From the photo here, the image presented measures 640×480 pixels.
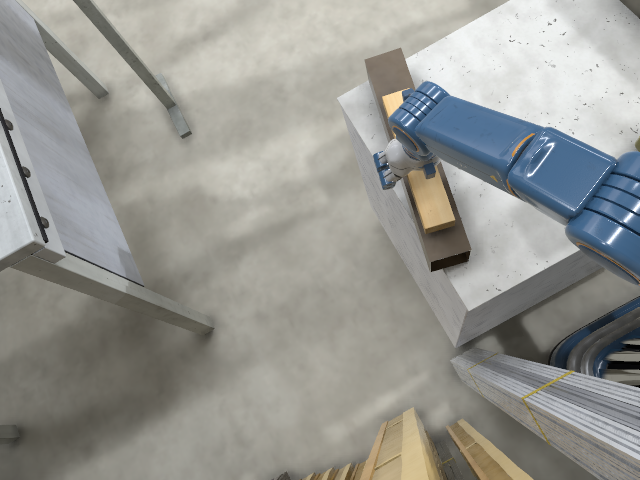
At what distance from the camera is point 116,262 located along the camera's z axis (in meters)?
1.38

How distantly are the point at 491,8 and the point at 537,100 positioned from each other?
109.4 cm

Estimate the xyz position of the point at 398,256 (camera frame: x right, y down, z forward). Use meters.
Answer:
(0.244, 0.051, 1.841)

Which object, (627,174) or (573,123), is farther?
(573,123)

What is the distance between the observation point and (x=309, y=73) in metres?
2.08

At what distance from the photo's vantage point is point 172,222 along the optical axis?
201.8cm

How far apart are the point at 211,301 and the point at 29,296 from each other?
66.1 centimetres

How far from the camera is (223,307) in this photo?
1.90m

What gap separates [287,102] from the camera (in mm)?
2068

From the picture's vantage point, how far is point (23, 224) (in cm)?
100.2

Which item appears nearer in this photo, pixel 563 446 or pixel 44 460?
pixel 563 446

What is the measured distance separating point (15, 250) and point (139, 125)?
1249 millimetres

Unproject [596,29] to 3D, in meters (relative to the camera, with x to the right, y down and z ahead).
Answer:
(0.518, -0.394, 1.110)

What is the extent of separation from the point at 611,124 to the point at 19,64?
1.35 m

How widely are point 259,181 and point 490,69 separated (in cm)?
103.0

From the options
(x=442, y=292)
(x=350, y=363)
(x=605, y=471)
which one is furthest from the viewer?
(x=350, y=363)

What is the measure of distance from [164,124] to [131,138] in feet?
0.43

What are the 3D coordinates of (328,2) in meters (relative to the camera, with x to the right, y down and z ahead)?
(0.031, -0.864, 2.155)

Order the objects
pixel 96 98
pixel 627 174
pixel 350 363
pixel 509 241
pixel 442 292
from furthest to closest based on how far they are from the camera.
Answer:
pixel 96 98, pixel 350 363, pixel 442 292, pixel 509 241, pixel 627 174

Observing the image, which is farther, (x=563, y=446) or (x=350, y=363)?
(x=350, y=363)

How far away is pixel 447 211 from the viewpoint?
95.4 centimetres

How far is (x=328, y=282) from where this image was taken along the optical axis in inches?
73.17

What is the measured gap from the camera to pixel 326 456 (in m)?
1.71
